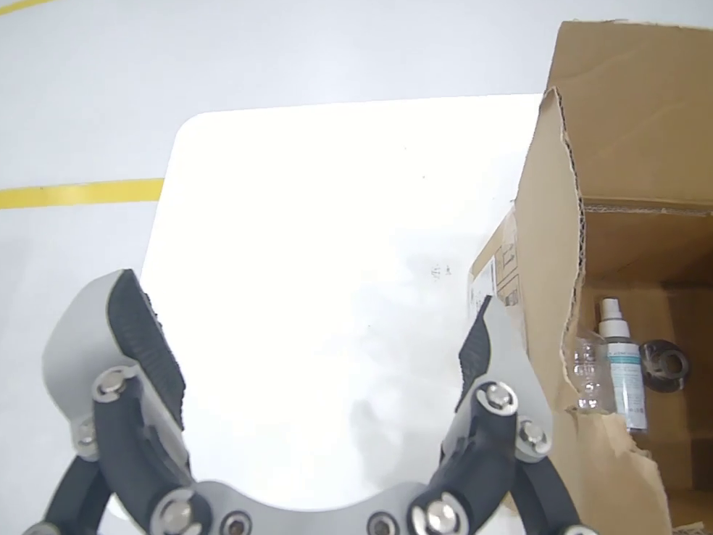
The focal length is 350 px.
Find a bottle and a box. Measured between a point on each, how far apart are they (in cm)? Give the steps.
Bottle: at (623, 349), depth ≈ 33.9 cm
Box: at (652, 197), depth ≈ 25.5 cm
Offset in the image plane ≈ 14.4 cm
Depth offset = 33.9 - 25.5 = 8.4 cm
Total distance = √(offset in the image plane² + depth offset²) = √(14.4² + 8.4²) = 16.7 cm
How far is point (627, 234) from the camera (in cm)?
29.3
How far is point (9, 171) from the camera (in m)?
1.462
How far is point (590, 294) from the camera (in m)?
0.388
